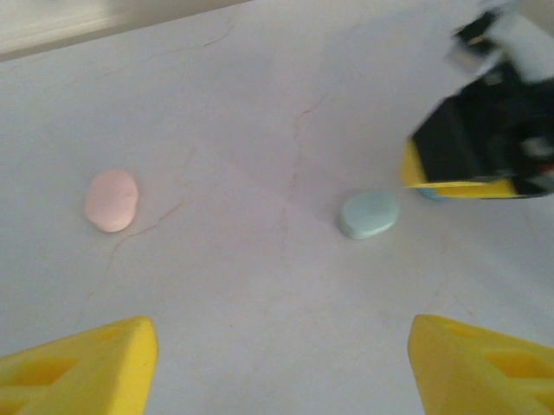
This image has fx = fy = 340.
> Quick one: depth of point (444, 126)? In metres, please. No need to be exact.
Roughly 0.22 m.
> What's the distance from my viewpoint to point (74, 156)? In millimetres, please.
It's about 356 mm away.
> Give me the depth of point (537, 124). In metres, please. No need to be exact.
Around 0.19 m.
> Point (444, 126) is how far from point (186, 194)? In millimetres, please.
Looks like 241 mm.
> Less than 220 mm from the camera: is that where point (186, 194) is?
No.
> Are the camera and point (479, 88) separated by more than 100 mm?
Yes.
